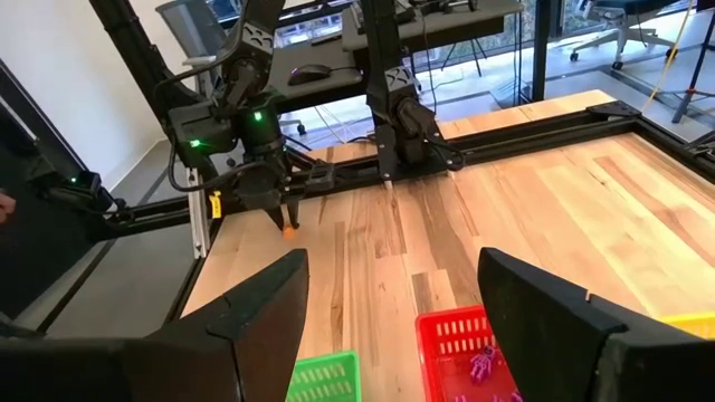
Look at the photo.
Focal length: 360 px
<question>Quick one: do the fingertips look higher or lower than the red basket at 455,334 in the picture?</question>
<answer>higher</answer>
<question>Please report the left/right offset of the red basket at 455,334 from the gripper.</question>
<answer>76 millimeters right</answer>
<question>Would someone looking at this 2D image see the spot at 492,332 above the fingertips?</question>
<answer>no</answer>
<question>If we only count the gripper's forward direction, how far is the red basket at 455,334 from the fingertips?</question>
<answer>184 millimeters</answer>
